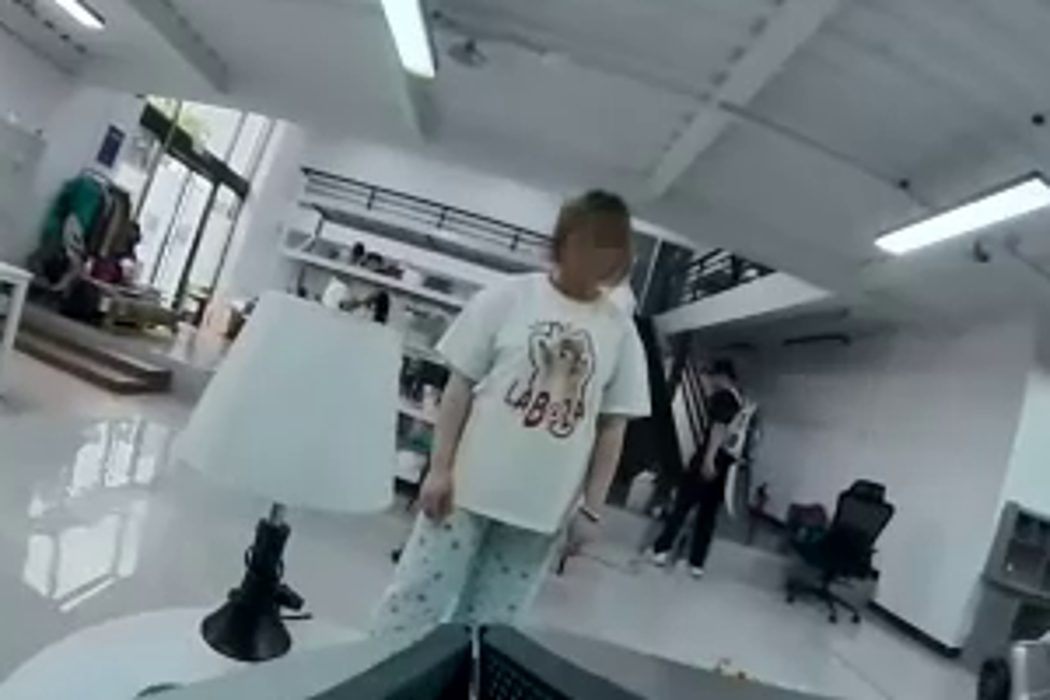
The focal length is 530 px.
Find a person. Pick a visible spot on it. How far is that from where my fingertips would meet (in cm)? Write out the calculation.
Where the fingertips would meet: pixel (506, 614), depth ≈ 11.0 cm
Person: pixel (526, 400), depth ≈ 123.8 cm
Forward = object depth - fingertip depth = 123.8 - 11.0 = 112.8 cm
Right of the fingertips ≈ 12.5 cm
Down from the fingertips ≈ 1.5 cm
Straight-line distance = √(forward² + right² + down²) = √(112.8² + 12.5² + 1.5²) = 113.5 cm
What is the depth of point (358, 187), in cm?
427.0
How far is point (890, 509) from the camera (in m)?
3.543
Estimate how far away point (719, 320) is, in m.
4.822
